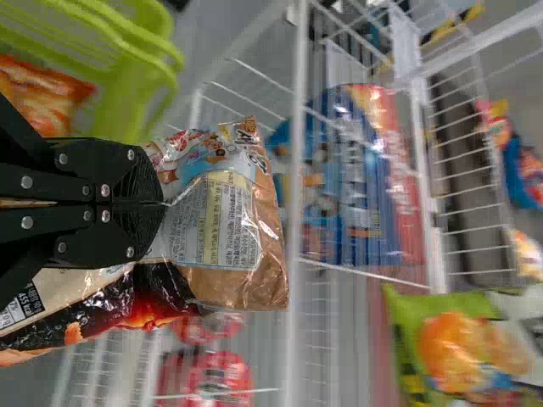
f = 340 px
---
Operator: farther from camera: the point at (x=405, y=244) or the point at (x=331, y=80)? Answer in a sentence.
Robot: That would be the point at (x=331, y=80).
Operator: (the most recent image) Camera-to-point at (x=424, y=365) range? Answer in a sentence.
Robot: The depth is 31.8 centimetres.
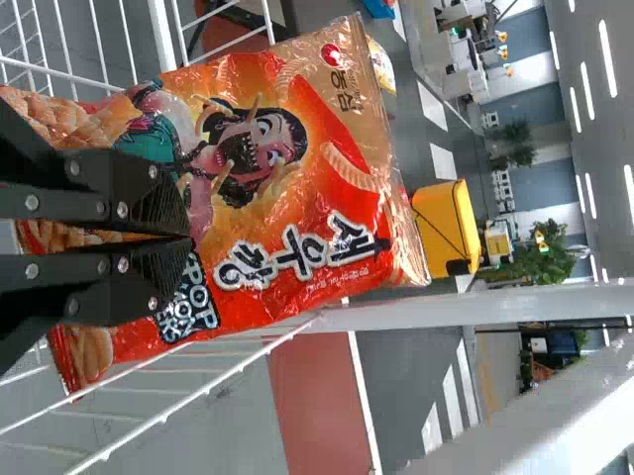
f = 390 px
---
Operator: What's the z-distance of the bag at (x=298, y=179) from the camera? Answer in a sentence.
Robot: It's roughly 21.4 centimetres from the lens.
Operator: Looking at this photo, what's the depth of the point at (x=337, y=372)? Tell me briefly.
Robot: Roughly 233.8 centimetres.
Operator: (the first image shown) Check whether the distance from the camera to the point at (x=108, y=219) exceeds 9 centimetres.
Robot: yes
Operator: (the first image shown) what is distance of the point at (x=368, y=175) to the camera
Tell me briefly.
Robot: 46.8 centimetres, roughly.
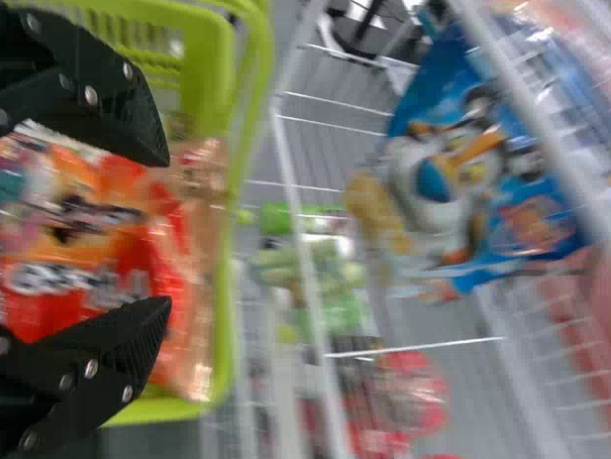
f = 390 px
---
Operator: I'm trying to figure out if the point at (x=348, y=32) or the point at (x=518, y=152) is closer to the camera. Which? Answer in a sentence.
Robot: The point at (x=518, y=152) is closest.
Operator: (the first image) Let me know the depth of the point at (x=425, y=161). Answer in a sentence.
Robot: That's 50.4 centimetres.
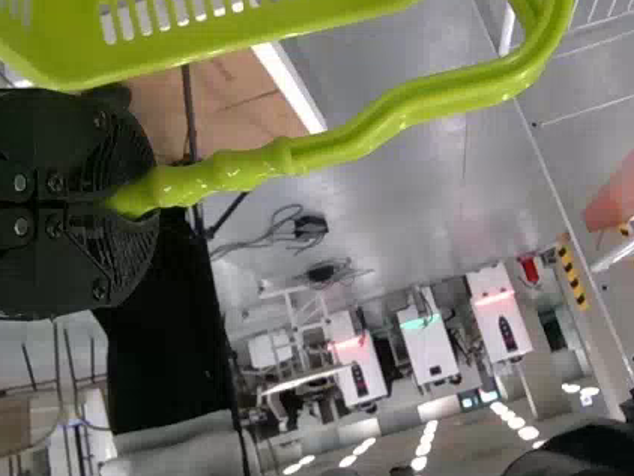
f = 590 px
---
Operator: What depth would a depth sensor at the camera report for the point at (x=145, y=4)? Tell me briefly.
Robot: Close to 35.7 centimetres.
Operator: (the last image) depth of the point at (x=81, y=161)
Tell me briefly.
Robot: 18.3 centimetres.
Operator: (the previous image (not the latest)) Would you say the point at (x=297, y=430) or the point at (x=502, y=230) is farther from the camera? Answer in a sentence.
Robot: The point at (x=297, y=430) is farther.
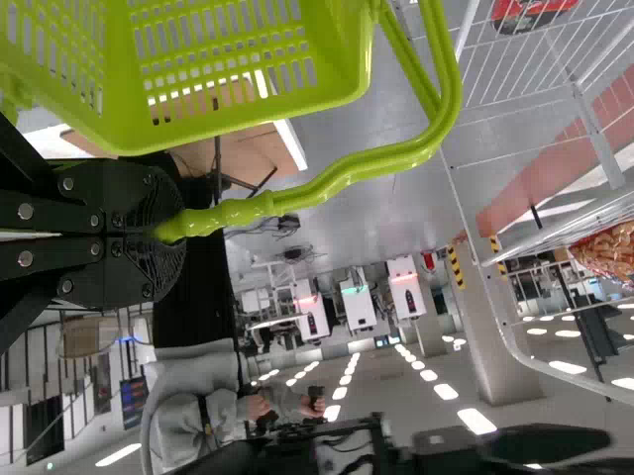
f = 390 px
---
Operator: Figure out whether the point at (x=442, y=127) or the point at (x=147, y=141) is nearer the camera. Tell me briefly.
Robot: Closer: the point at (x=442, y=127)
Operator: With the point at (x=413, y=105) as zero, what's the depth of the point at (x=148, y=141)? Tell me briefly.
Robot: Close to -175.3 centimetres.
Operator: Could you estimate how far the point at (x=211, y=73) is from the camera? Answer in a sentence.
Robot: The point at (x=211, y=73) sits about 35.3 centimetres away.
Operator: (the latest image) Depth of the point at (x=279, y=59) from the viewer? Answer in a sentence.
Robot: It's roughly 34.6 centimetres from the lens.
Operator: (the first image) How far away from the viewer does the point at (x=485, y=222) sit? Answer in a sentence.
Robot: The camera is 113.3 centimetres from the point at (x=485, y=222).
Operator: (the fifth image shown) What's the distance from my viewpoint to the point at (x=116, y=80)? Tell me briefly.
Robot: Roughly 32.9 centimetres.
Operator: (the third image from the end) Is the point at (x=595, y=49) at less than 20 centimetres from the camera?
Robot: no
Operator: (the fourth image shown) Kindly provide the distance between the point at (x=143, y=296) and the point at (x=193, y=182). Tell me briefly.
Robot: Straight line: 143.3 centimetres.
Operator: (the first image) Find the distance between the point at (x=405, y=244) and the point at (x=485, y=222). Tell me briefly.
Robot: Approximately 86.2 centimetres.
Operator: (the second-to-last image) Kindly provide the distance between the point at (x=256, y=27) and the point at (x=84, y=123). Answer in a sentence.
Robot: My estimate is 18.2 centimetres.
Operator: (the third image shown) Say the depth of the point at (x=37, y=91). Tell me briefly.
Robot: Estimated at 9.5 centimetres.
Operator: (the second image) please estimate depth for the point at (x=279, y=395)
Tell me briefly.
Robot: Roughly 186.2 centimetres.
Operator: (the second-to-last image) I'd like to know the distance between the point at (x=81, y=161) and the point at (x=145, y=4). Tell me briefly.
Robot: Around 21.4 centimetres, point to point.
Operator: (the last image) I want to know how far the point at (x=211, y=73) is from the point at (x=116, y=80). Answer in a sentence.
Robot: It comes to 8.0 centimetres.
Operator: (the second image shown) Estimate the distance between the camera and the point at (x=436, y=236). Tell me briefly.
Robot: Maybe 302.4 centimetres.
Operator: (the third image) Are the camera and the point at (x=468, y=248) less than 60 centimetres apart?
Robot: yes
